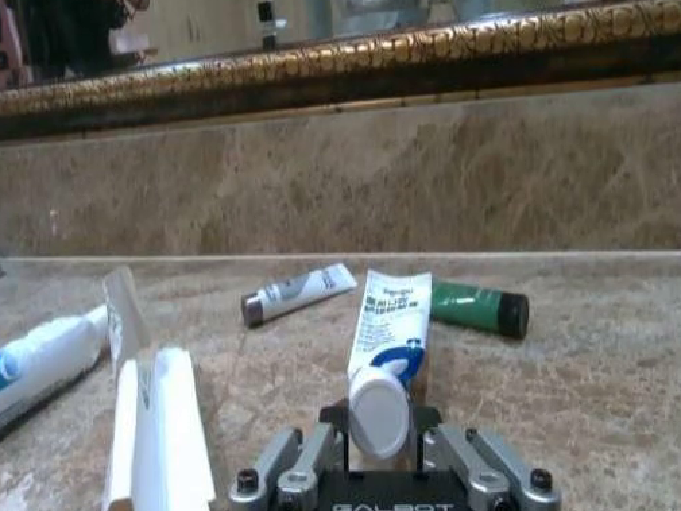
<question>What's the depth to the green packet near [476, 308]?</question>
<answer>35.0 centimeters.</answer>
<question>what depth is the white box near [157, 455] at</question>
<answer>24.5 centimeters.</answer>
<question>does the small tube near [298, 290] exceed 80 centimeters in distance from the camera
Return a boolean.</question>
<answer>False</answer>
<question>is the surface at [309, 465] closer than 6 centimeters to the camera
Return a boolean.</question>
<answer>False</answer>
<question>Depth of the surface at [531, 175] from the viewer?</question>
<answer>44.3 centimeters.</answer>
